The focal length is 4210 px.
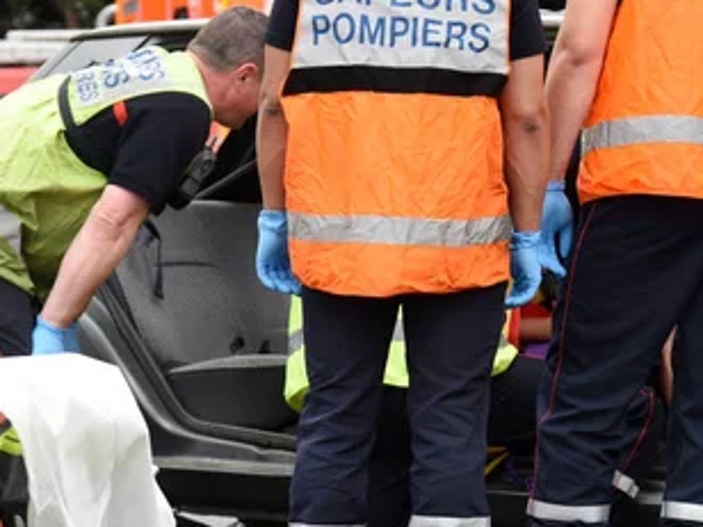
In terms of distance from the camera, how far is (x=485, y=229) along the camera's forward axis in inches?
355

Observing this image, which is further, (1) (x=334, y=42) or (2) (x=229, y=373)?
(2) (x=229, y=373)

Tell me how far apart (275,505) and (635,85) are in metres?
1.70

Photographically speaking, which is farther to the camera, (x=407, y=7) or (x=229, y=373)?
(x=229, y=373)

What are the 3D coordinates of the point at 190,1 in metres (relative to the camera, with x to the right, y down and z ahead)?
(-0.97, -1.58, 25.37)

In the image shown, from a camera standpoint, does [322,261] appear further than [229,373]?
No

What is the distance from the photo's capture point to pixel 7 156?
33.1 ft

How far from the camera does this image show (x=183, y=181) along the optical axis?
33.4 feet

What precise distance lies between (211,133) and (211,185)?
554 mm

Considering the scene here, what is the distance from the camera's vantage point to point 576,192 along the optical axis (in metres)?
10.3

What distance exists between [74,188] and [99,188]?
7 centimetres

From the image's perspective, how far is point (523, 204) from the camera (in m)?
9.24

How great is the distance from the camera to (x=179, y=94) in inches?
390

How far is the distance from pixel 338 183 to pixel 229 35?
120 centimetres

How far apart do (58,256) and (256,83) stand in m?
0.65

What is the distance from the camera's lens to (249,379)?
1089 centimetres

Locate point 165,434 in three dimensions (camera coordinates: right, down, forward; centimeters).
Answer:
(-47, 43, 1064)

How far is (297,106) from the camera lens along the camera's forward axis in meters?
9.09

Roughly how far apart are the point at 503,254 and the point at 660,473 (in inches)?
39.3

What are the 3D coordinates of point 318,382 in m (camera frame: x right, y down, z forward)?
(-0.07, 0.26, 9.20)

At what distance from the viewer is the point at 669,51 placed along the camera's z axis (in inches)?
363
